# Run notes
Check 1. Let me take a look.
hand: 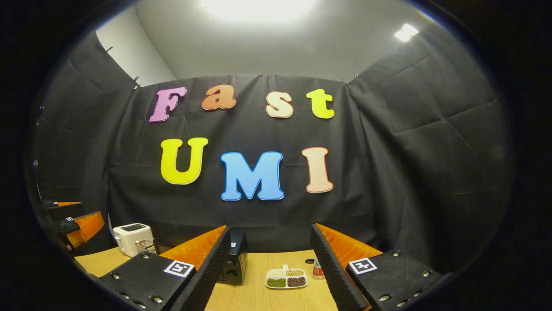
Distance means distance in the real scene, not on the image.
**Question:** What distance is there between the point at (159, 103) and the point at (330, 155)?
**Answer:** Approximately 121.4 centimetres

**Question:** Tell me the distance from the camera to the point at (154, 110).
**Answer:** Approximately 85.8 centimetres

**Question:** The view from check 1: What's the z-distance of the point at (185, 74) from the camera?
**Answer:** Approximately 210.9 centimetres

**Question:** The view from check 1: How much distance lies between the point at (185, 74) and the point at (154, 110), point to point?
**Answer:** Approximately 188.6 centimetres

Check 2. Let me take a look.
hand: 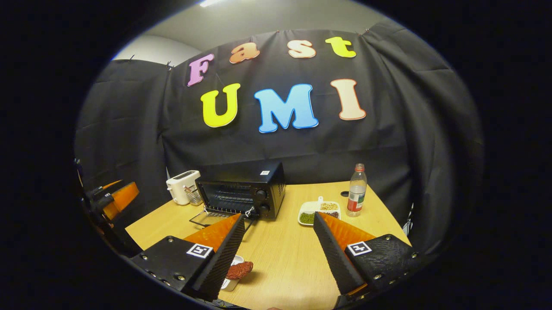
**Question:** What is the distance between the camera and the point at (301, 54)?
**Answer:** Approximately 62.3 centimetres

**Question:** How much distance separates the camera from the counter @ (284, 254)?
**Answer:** Approximately 29.6 centimetres

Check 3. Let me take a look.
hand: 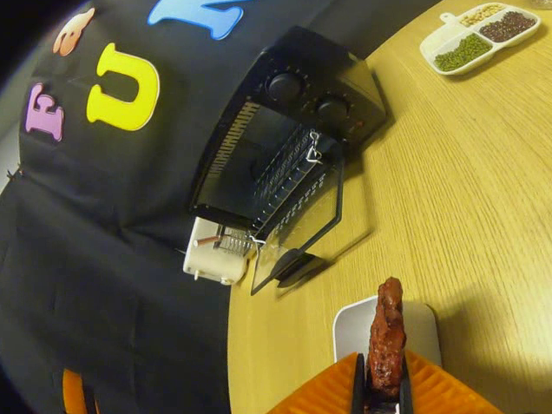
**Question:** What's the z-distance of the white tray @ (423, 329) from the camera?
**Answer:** Approximately 14.4 centimetres

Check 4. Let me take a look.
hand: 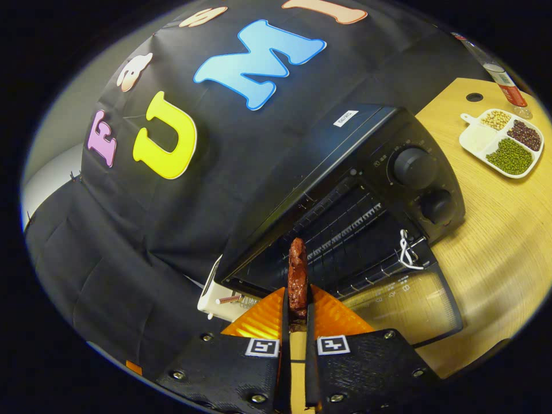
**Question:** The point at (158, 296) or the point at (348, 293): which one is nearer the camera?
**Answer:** The point at (348, 293)

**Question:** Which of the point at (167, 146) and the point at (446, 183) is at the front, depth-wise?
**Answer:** The point at (446, 183)

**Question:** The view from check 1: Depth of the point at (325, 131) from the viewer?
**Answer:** Approximately 93.2 centimetres

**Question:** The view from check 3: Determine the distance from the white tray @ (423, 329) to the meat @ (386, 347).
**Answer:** Approximately 7.1 centimetres

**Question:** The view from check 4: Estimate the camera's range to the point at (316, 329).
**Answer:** Approximately 7.1 centimetres

